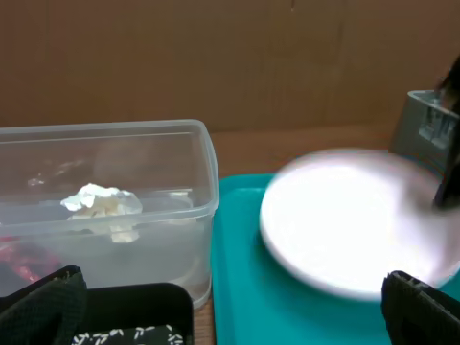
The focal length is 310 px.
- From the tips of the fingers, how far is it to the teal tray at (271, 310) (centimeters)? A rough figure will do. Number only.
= 20
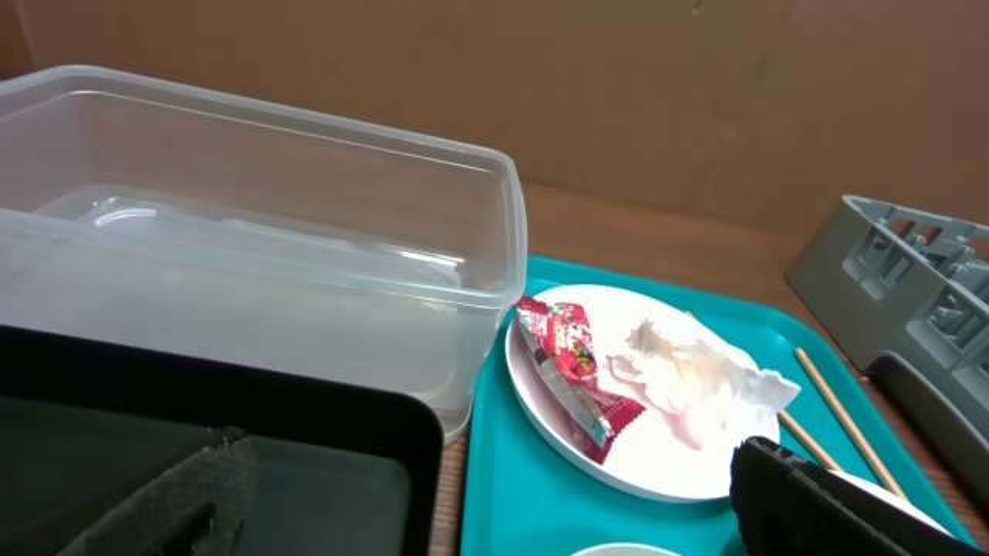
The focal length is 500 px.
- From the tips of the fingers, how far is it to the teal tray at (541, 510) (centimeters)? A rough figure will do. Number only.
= 19
